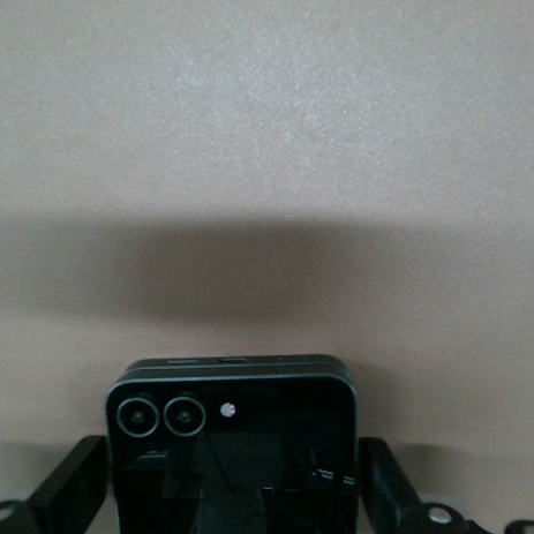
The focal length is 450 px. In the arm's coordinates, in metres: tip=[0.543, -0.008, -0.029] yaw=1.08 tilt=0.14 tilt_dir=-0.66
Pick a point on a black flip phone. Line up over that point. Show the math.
Black flip phone: at (233, 450)
Where the gripper would land: (232, 450)
Gap right in the picture ≈ 0.004 m
Gap up in the picture ≈ 0.020 m
Picture right, in the arm's axes = (cos(yaw), sin(yaw)) = (cos(1.08), sin(1.08)) = (0.471, 0.882)
Picture up, in the arm's axes = (-sin(yaw), cos(yaw)) = (-0.882, 0.471)
Move = gap right × picture right + gap up × picture up = 0.004 × (0.471, 0.882) + 0.020 × (-0.882, 0.471) = (-0.016, 0.013) m
Goal = tip + move = (0.543, -0.008) + (-0.016, 0.013) = (0.527, 0.005) m
Length of the move = √((-0.016)² + 0.013²) = 0.021 m
Lined up before moving (within 0.02 m)? 0.021 ≥ 0.02, so no
